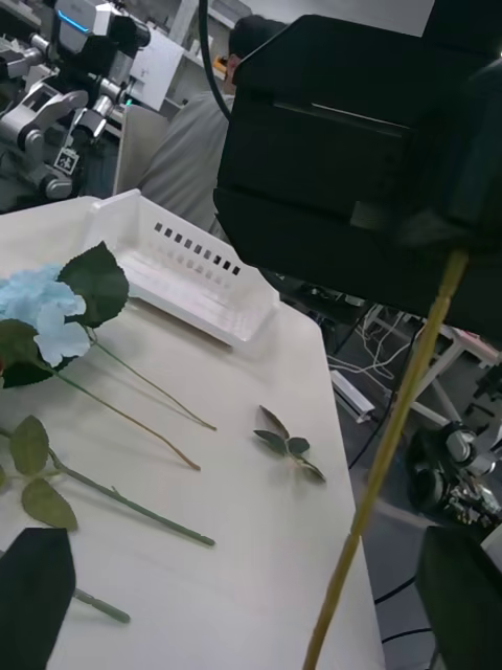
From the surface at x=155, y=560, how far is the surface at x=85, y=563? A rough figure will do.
about 0.06 metres
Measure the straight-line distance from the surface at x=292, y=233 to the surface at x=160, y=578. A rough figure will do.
about 0.35 metres
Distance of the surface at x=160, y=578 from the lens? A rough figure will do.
about 0.36 metres
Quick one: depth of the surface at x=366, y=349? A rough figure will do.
about 3.83 metres
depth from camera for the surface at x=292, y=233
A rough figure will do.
about 0.12 metres
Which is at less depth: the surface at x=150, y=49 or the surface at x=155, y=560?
the surface at x=155, y=560
